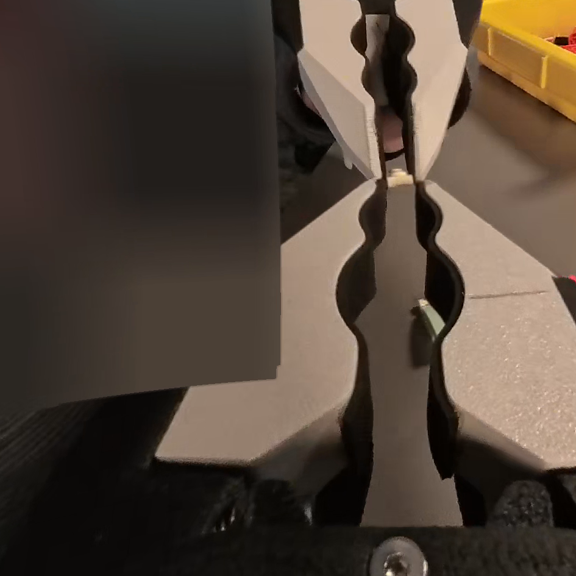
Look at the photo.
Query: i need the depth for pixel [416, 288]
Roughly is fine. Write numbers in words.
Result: Twenty-three centimetres
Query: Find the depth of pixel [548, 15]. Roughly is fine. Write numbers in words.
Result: Thirty-eight centimetres
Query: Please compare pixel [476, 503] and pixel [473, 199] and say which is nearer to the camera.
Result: Pixel [476, 503]
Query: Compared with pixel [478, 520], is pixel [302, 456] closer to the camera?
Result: Yes
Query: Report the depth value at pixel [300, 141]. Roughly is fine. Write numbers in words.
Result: Thirty-two centimetres
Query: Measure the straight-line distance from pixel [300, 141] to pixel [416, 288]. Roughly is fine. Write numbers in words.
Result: Fourteen centimetres
